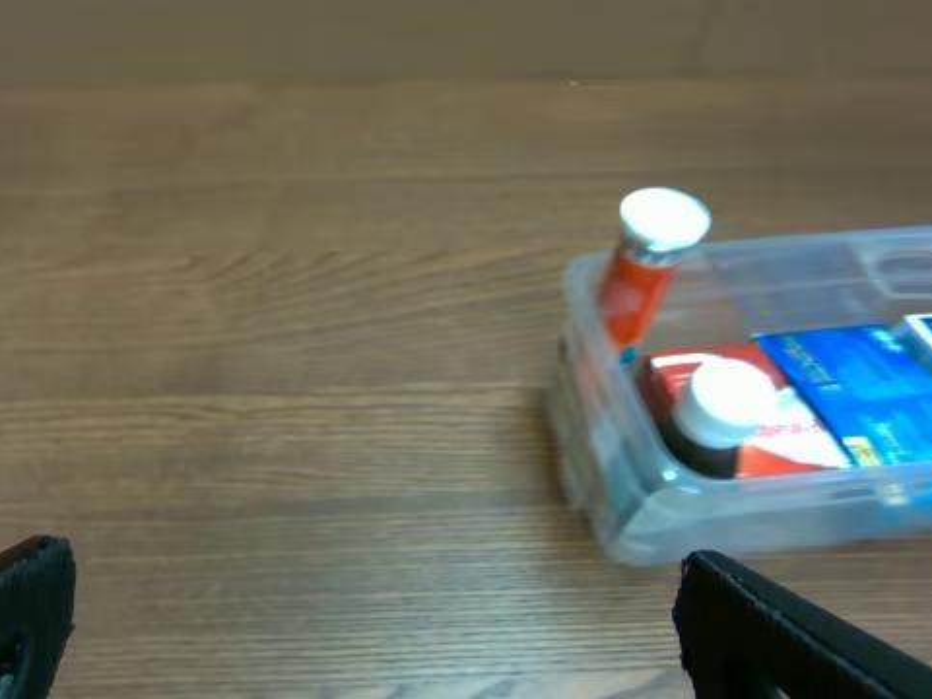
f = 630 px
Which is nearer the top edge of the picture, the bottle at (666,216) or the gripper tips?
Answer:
The bottle at (666,216)
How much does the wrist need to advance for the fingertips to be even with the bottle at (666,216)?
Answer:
188 millimetres
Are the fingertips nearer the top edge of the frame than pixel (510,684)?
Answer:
Yes
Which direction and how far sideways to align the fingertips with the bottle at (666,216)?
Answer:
Right by 122 millimetres
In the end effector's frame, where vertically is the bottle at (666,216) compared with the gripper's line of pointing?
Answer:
Up by 8 millimetres
